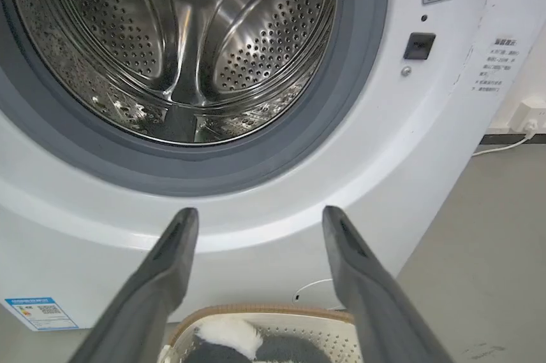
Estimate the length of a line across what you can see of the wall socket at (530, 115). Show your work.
Actual size ≈ 11.0 cm
Opposite edges: (520, 132), (541, 100)
Size in pixels = √((541 − 520)² + (132 − 100)²) = 38 px
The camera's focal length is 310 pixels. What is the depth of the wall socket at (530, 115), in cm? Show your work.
Distance from the camera = focal length × actual size ÷ size in pixels = 310 × 11.0 ÷ 38 = 89.7 cm
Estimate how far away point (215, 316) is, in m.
0.429
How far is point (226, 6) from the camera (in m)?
0.562
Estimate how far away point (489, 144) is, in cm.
101.1
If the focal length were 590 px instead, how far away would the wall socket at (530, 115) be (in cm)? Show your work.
Distance from the camera = focal length × actual size ÷ size in pixels = 590 × 11.0 ÷ 38 = 170.8 cm
